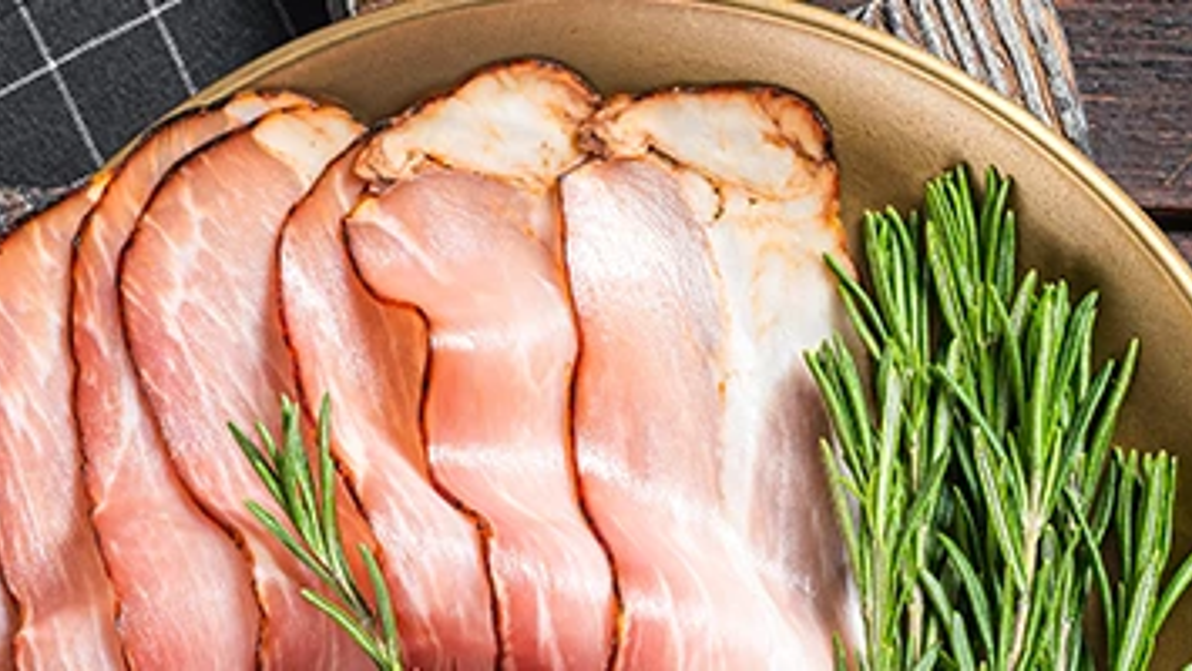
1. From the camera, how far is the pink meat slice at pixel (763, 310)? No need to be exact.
47 cm
